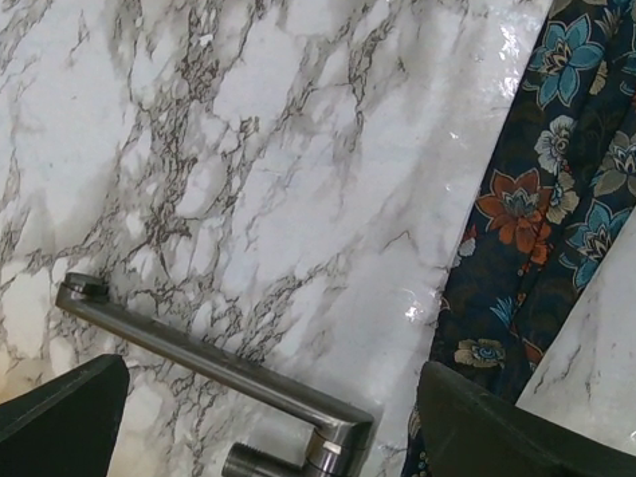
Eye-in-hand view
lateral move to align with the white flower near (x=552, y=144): 4.8 inches right
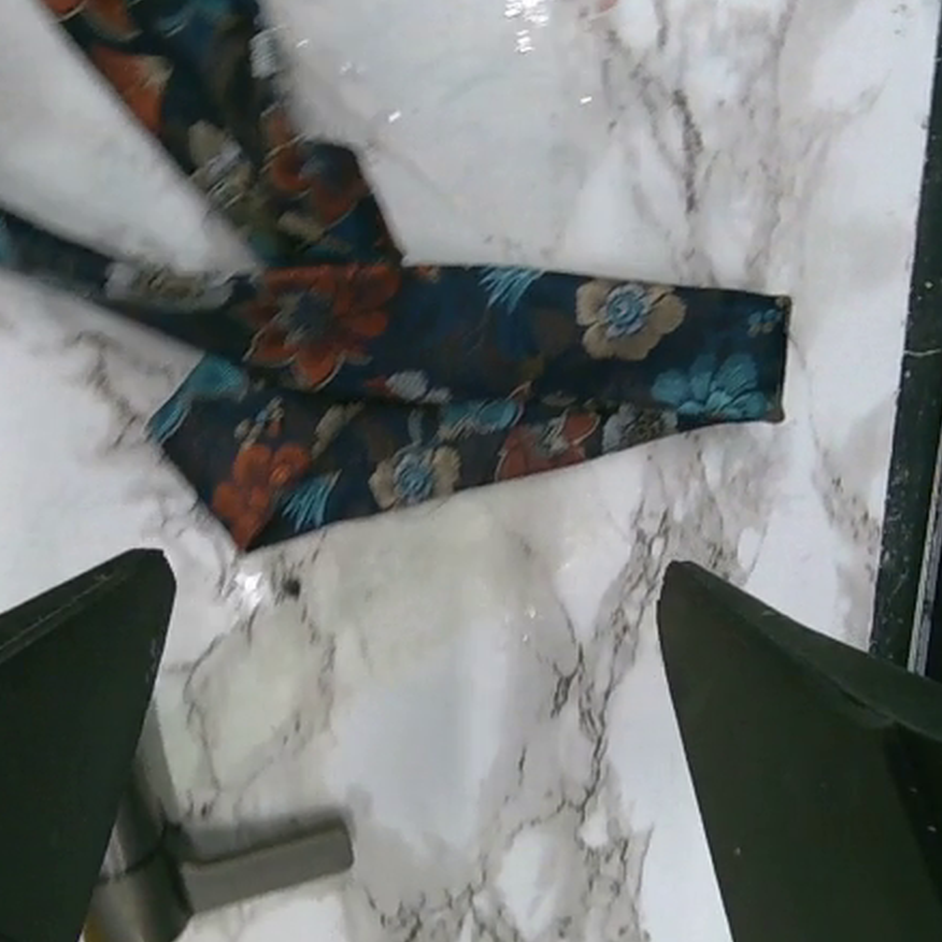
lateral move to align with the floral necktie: 0.5 inches left
